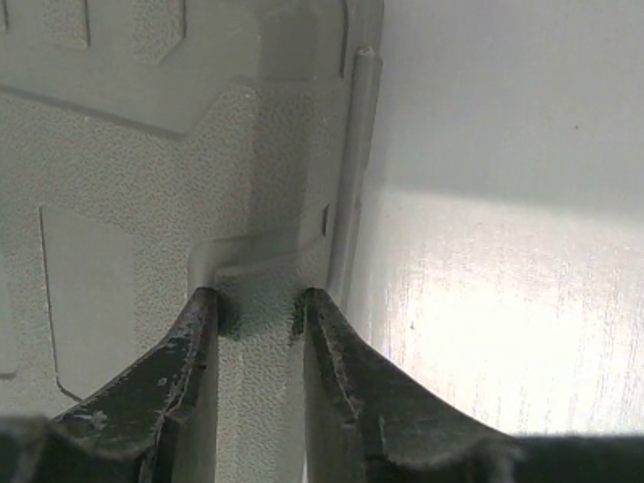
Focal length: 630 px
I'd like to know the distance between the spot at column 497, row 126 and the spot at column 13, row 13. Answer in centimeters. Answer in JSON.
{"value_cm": 11.6}
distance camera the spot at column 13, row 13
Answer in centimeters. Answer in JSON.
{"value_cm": 14.0}
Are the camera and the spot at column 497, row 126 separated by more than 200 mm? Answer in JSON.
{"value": false}
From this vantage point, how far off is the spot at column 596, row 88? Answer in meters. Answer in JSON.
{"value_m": 0.138}
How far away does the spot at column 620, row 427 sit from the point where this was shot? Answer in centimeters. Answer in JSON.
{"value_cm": 16.6}
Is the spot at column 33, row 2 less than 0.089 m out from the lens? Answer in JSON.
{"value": false}
